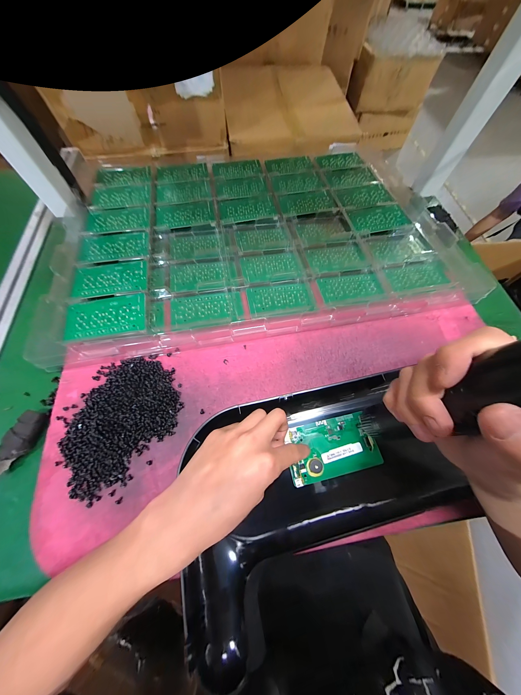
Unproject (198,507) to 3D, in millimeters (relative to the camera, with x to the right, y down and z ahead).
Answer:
(-48, 123, 169)

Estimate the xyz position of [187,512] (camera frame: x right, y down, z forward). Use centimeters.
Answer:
(-5.6, 12.7, 16.8)

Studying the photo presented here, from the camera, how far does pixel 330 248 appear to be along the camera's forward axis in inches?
15.45

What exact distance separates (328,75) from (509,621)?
6.077 ft

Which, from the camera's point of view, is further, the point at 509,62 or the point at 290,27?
the point at 290,27

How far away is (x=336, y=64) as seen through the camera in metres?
1.428

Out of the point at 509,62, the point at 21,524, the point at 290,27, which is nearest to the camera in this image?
the point at 21,524

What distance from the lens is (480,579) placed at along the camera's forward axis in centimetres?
42.2

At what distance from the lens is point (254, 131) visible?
30.74 inches

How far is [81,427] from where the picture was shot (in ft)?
0.848

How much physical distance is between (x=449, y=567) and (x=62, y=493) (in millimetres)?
714

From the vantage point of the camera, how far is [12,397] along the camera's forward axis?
0.281m

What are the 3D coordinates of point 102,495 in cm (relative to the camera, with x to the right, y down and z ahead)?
(-17.2, 16.1, 23.8)

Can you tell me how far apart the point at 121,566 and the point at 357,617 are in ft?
1.138

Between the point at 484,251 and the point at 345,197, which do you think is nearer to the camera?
the point at 345,197

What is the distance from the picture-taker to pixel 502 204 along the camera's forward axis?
3.561 ft

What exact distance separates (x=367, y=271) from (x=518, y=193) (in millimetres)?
1323

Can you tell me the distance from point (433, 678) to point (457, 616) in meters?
0.330

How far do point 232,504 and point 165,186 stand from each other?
1.794 feet

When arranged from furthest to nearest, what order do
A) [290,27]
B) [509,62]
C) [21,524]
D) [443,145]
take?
[290,27] > [443,145] > [509,62] > [21,524]

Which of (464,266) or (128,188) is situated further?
(128,188)

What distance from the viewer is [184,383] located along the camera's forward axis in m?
0.293

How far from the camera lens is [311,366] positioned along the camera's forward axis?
30.8cm
